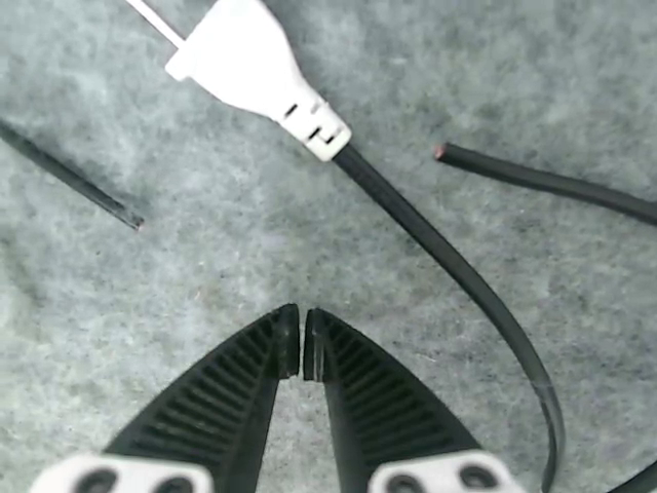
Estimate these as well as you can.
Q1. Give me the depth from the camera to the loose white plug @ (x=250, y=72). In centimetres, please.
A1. Approximately 9.4 centimetres

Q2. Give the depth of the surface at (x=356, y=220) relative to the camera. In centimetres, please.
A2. Approximately 11.6 centimetres

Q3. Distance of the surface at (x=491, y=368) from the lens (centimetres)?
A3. Approximately 13.0 centimetres

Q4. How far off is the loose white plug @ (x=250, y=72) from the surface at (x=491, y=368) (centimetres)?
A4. Approximately 9.9 centimetres

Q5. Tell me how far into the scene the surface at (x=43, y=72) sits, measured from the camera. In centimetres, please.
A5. Approximately 10.5 centimetres

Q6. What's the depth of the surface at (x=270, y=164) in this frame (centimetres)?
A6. Approximately 11.1 centimetres

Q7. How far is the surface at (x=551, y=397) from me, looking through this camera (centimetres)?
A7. Approximately 12.0 centimetres

